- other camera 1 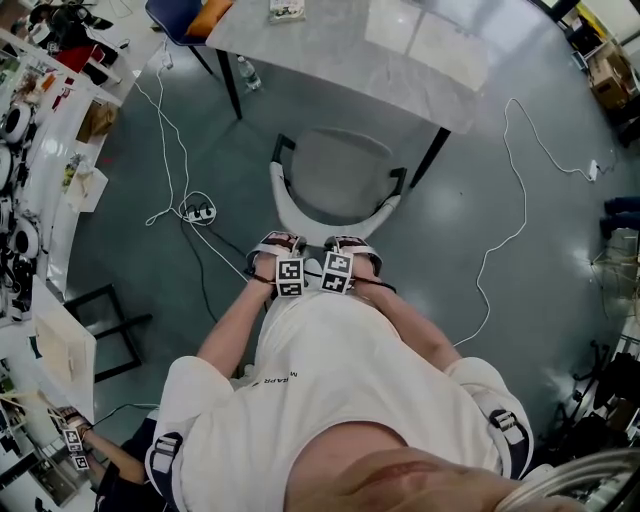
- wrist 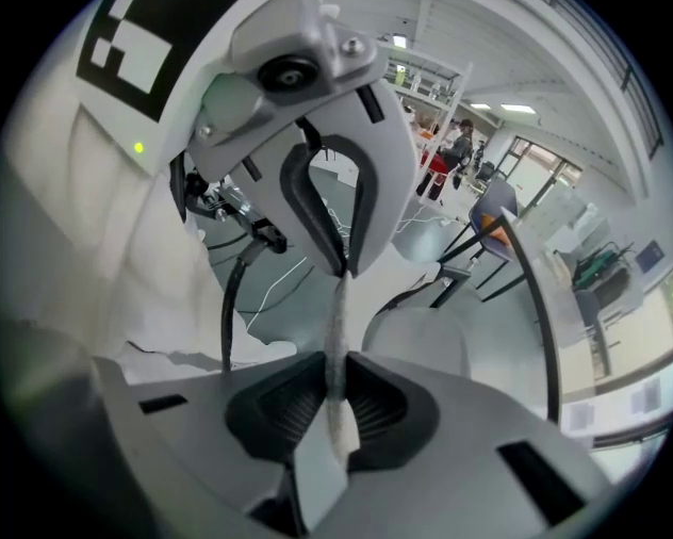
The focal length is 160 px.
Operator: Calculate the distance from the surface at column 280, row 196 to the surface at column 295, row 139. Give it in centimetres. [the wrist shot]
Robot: 3.3cm
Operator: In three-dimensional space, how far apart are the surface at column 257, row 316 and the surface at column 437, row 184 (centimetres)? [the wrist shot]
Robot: 301.1cm
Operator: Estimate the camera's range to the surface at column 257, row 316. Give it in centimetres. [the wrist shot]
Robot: 87.6cm
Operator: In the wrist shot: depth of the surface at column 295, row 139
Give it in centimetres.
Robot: 6.6cm
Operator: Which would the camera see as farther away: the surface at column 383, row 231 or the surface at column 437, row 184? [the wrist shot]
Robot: the surface at column 437, row 184
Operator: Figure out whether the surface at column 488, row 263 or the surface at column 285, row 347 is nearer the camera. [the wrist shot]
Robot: the surface at column 285, row 347
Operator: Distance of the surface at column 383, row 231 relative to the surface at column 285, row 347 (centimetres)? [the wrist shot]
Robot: 86.1cm
